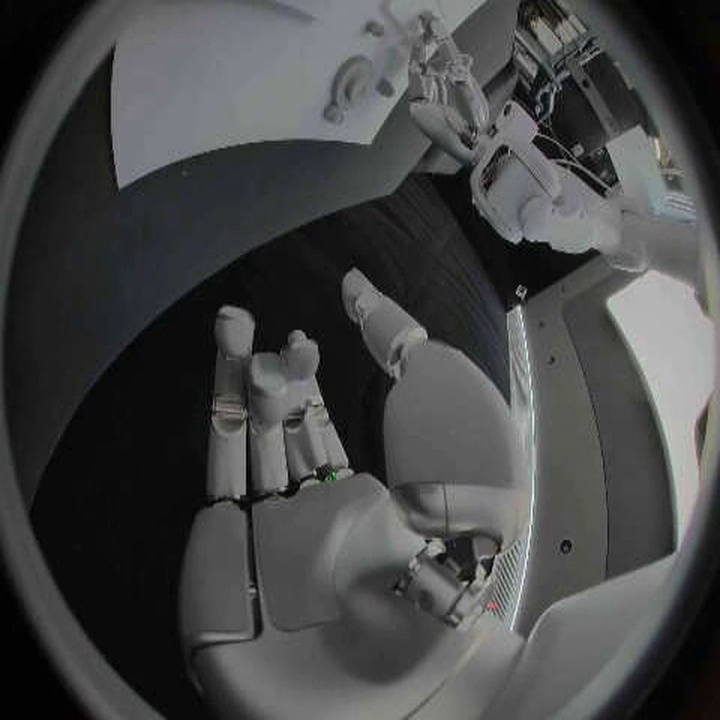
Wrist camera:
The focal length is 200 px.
Question: Give me the depth of the point at (240, 246).
Answer: About 10.8 inches from the camera.

Question: Give me the depth of the point at (344, 137).
Answer: About 9.5 inches from the camera.

Question: Give me the depth of the point at (261, 162).
Answer: About 7.2 inches from the camera.

